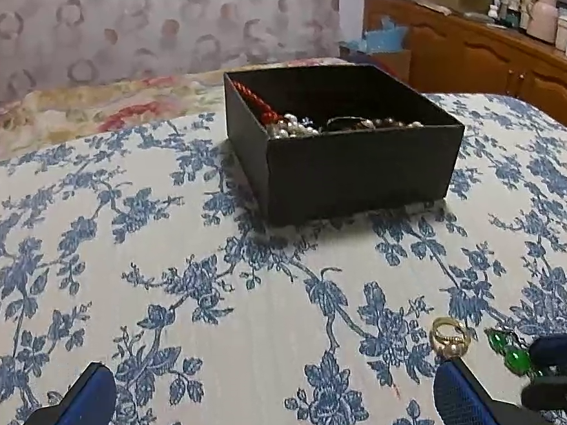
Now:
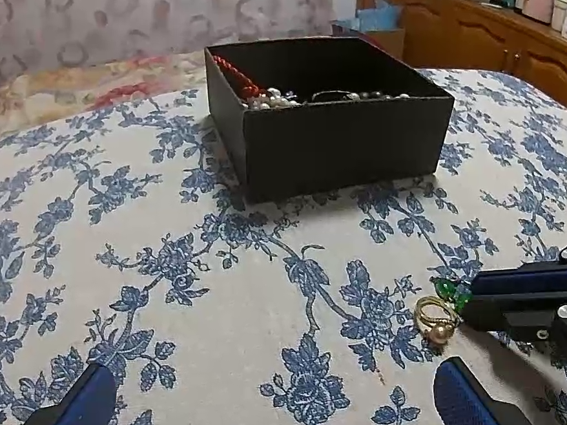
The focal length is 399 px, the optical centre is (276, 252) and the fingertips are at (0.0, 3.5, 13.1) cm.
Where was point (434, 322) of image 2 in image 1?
[448, 340]
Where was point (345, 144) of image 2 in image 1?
[362, 171]
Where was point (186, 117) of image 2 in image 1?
[204, 140]
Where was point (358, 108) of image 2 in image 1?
[374, 136]
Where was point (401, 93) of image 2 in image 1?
[413, 121]
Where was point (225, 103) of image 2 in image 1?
[244, 128]
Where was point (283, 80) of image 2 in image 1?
[300, 106]
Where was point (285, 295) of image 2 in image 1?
[306, 315]
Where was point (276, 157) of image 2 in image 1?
[297, 183]
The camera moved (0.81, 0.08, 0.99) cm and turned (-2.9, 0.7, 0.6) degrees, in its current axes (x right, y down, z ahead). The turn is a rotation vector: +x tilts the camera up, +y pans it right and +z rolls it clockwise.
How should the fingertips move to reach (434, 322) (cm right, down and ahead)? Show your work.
Same point in image 1: (448, 340)
Lens distortion: too large to triangulate
Depth by eye ≈ 15.8 cm
Right of the camera ≈ 6.8 cm
Down from the camera ≈ 3.0 cm
From the fingertips = (right, down, depth) − fingertips = (6.8, 3.0, 15.8) − (0.0, 3.5, 13.1) = (6.8, -0.5, 2.7) cm
Between the fingers? no
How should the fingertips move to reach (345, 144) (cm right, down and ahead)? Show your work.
Same point in image 1: (362, 171)
Lens distortion: small
With the camera's turn undone = (362, 171) rotated by (2.9, -0.7, -0.6) degrees = (357, 149)
Parallax in x = 357 − 345 = 12 px
Pixels from centre = 357 − 276 = 81 px
Depth = (focal length × move right − pixels from centre × move ahead) / parallax = (399 × 0.81 − 81 × 0.99) / 12 = (323.19 − 80.19) / 12 = 243 / 12 = 20.2 cm
Right of the camera ≈ 3.7 cm
Down from the camera ≈ -5.7 cm
From the fingertips = (right, down, depth) − fingertips = (3.7, -5.7, 20.2) − (0.0, 3.5, 13.1) = (3.7, -9.2, 7.1) cm
Between the fingers? no
